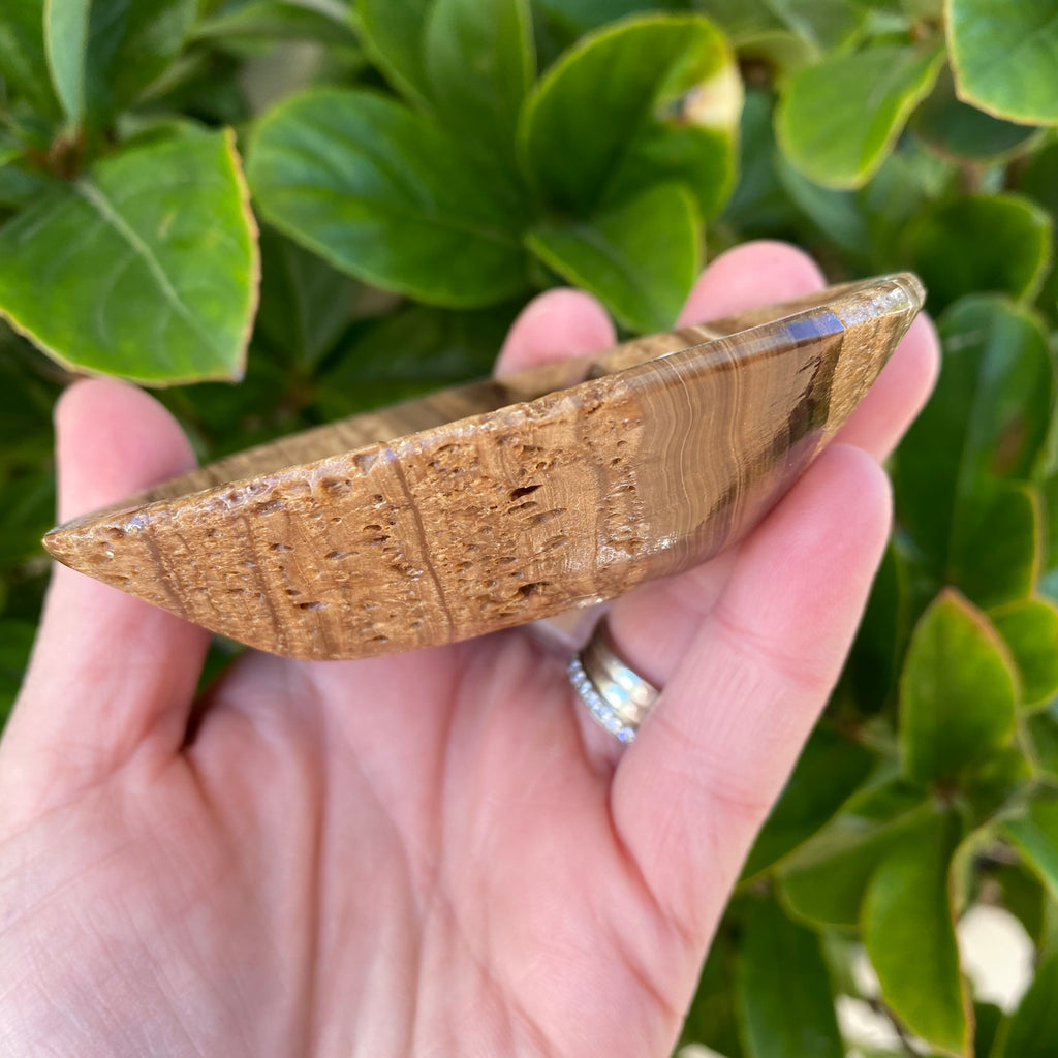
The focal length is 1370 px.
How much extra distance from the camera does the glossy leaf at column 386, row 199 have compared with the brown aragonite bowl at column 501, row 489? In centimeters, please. 6.5
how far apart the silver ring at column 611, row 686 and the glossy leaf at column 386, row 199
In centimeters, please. 8.3
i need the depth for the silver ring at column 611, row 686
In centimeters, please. 19.6
